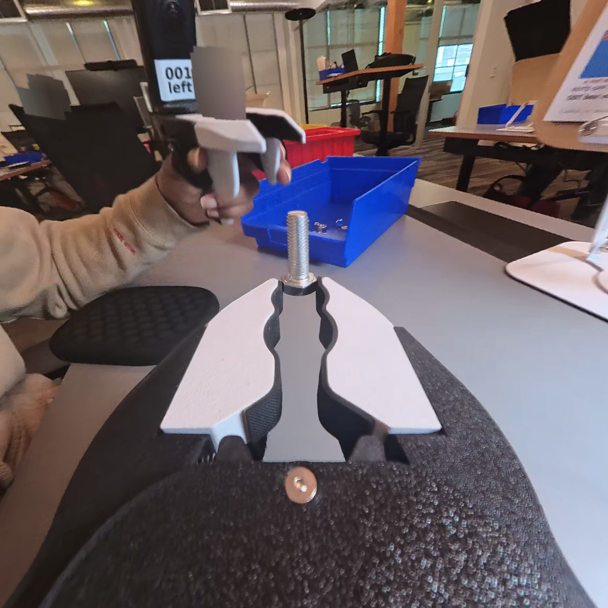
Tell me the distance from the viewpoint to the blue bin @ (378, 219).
The depth is 16.9 in.
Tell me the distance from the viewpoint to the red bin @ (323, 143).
The depth is 30.1 in.
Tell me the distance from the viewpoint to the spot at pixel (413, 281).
The depth is 14.1 in.
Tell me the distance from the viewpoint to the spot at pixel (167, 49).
The depth is 8.5 in.
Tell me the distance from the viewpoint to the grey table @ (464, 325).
The depth is 11.2 in.
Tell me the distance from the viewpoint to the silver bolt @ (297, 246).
The depth is 4.6 in.
